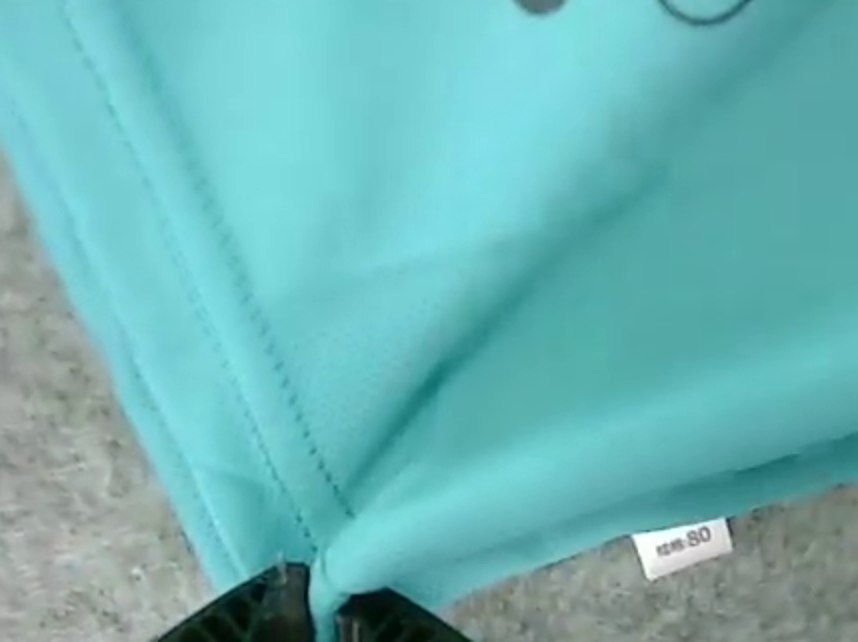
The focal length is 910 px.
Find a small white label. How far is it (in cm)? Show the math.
Location: (681, 547)
Opposite edges: (639, 558), (731, 539)
Apparent span = √((731 − 639)² + (558 − 539)²) = 94 px
Physical span ≈ 1.4 cm
Distance from the camera = focal length × physical span / apparent span = 910 × 1.4 / 94 = 13.6 cm
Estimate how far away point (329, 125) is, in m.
0.116
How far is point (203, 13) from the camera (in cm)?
11.2
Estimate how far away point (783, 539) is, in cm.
14.1
